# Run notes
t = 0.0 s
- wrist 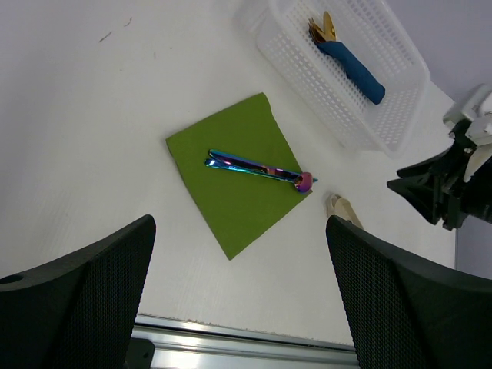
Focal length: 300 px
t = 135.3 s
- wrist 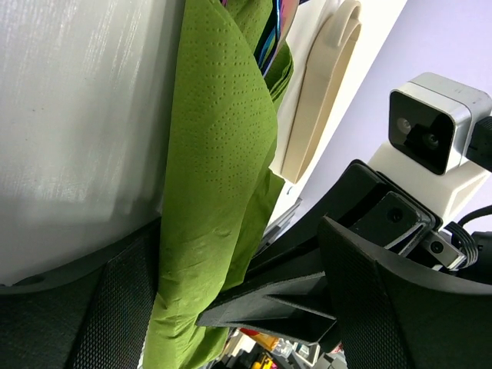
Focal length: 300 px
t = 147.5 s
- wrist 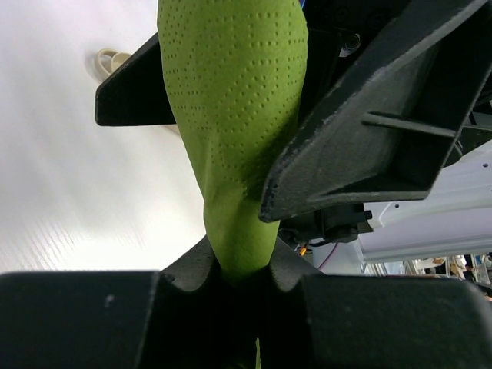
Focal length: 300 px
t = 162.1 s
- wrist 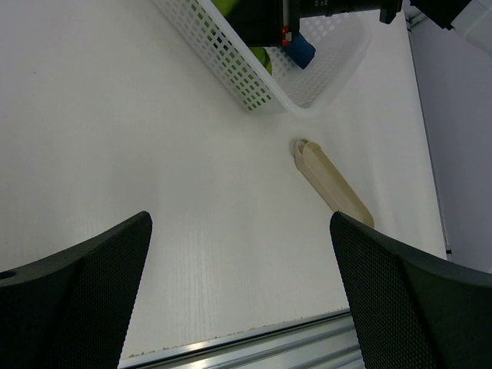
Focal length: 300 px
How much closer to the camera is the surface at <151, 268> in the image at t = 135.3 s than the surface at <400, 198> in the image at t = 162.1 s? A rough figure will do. 485 millimetres
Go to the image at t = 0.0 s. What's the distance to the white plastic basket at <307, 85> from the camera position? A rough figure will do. 506 millimetres
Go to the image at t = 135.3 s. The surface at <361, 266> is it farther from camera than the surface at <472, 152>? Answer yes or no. No
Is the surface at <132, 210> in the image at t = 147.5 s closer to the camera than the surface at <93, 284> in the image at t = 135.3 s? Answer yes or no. No
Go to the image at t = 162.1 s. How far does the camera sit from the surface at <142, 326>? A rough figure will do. 299 millimetres
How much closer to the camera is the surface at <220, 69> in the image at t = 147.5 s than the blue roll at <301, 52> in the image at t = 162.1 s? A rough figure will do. 407 millimetres
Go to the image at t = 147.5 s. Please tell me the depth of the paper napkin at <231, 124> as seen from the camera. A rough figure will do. 71 millimetres
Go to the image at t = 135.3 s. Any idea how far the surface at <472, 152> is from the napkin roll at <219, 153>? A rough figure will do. 134 millimetres
